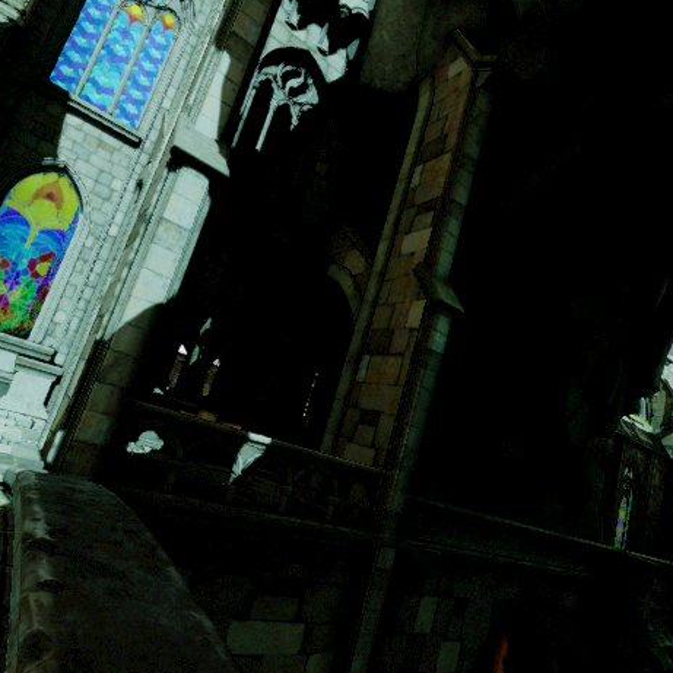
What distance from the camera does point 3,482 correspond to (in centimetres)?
583

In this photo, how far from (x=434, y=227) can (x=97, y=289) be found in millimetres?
8400

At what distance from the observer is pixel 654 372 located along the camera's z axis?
1857 centimetres

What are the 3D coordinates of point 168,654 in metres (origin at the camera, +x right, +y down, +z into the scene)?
(-0.64, 1.21, 1.75)

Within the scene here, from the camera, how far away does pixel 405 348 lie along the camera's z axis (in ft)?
34.0

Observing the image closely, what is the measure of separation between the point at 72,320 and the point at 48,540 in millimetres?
10442

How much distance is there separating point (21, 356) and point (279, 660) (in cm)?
836

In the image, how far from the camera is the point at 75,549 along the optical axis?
242cm

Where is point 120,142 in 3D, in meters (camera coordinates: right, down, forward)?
(-5.77, -5.15, 12.34)

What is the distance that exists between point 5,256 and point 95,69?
7.67m

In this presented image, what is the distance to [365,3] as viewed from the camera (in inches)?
608

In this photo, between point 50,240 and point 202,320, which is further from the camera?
point 202,320

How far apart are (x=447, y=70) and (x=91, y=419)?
12.7 metres

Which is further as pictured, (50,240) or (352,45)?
(50,240)

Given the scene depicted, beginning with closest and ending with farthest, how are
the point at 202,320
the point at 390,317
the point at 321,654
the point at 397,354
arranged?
the point at 321,654 → the point at 397,354 → the point at 390,317 → the point at 202,320

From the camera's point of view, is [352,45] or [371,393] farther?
[352,45]

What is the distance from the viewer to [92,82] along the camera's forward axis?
16.3 metres

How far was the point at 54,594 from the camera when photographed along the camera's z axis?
1903 millimetres

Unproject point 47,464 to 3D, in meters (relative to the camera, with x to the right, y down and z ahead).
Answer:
(-3.90, 1.73, 6.16)

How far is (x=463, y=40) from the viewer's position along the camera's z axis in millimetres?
12893

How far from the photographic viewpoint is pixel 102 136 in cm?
1211

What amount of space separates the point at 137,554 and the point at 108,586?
52cm

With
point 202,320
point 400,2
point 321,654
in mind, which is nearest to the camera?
point 321,654
